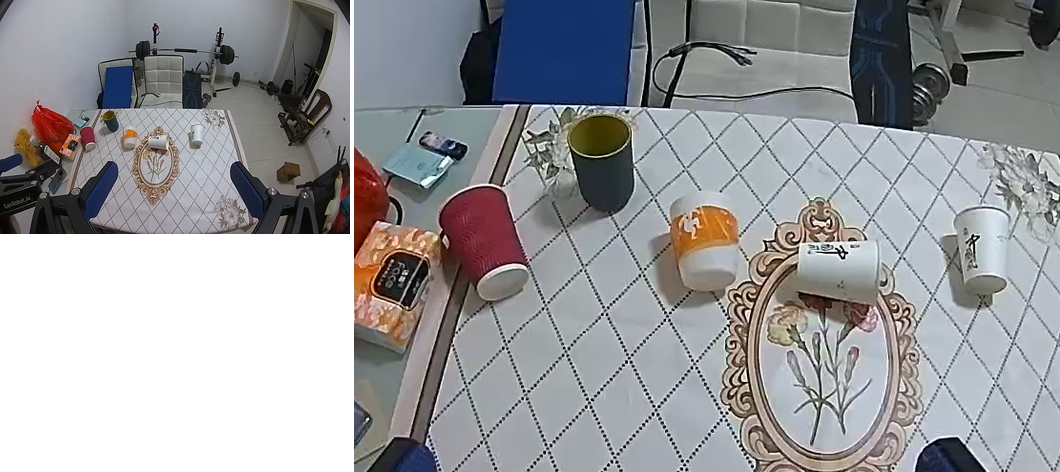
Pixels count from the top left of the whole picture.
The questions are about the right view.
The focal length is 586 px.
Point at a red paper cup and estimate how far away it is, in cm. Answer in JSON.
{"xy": [484, 242], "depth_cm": 60.8}
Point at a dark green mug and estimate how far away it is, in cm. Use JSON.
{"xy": [603, 162], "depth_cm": 63.8}
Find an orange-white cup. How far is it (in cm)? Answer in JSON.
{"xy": [703, 238], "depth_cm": 61.0}
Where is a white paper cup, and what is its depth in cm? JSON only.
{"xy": [840, 269], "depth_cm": 59.2}
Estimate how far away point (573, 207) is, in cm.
71.4
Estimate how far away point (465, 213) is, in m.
0.62
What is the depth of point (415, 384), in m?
0.58
